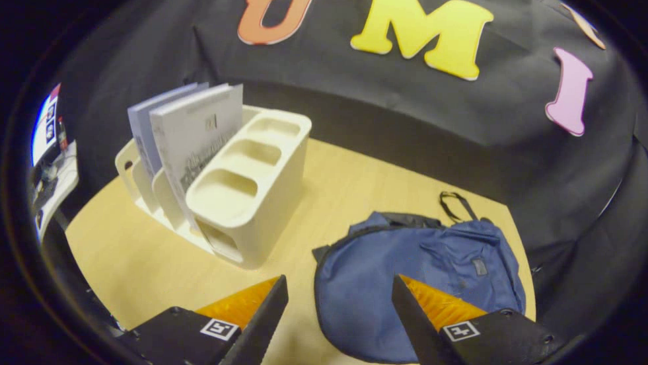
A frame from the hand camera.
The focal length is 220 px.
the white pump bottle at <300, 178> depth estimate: Not in view.
range to the schoolbag at <368, 288>: 29.2cm.
the spot at pixel <494, 248> camera depth: 35.7cm.
the spot at pixel <232, 51> camera distance: 65.7cm.
